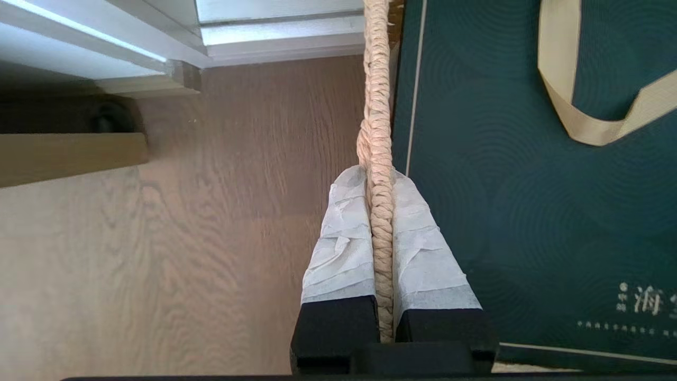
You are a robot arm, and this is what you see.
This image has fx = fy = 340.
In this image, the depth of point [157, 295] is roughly 20.5 inches.
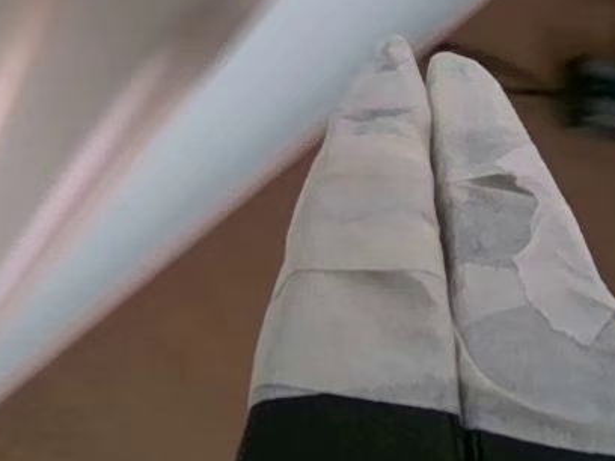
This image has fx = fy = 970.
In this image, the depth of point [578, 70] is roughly 54.4 inches.
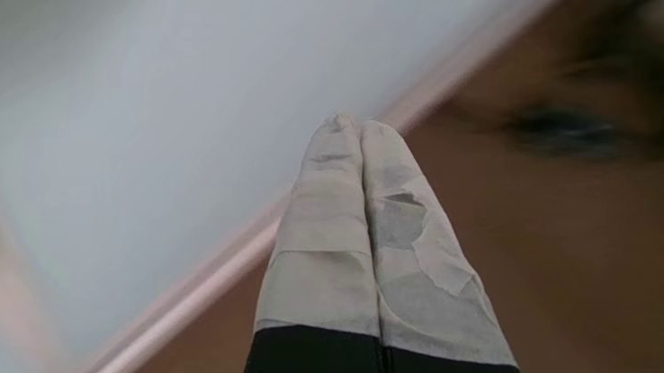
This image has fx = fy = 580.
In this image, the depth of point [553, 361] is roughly 44.4 inches.
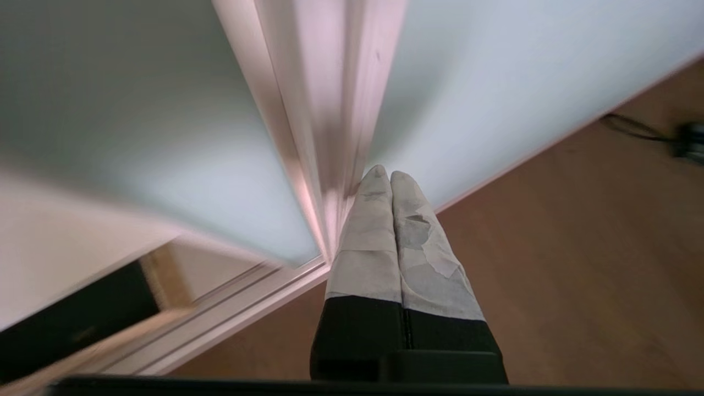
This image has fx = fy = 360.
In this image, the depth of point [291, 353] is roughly 31.9 inches.
